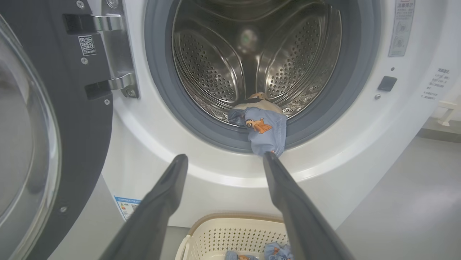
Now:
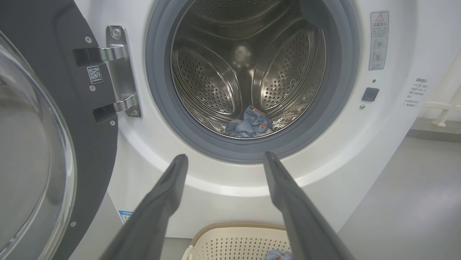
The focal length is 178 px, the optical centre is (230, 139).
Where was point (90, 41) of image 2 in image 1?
[82, 6]
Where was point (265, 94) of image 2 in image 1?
[270, 82]
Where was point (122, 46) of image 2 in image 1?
[119, 16]
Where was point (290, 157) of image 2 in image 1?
[295, 149]
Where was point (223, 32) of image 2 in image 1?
[229, 13]
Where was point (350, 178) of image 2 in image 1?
[357, 173]
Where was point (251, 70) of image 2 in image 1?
[257, 56]
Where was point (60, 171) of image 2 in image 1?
[43, 150]
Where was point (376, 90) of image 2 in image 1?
[394, 79]
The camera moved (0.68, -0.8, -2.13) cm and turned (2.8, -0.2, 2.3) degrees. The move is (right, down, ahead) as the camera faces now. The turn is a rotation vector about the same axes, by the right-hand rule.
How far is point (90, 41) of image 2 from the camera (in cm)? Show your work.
Match in image 1: (82, 6)
Lens distortion: too large to triangulate
Estimated depth: about 20.7 cm
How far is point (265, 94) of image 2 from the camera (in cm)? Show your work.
Match in image 1: (270, 82)
Lens distortion: small
Without the rotation = (270, 82) rotated by (-2.8, 0.2, -2.3) degrees = (268, 90)
Disparity in y = 90 - 94 = -4 px, too small to triangulate
Estimated depth: about 67.1 cm
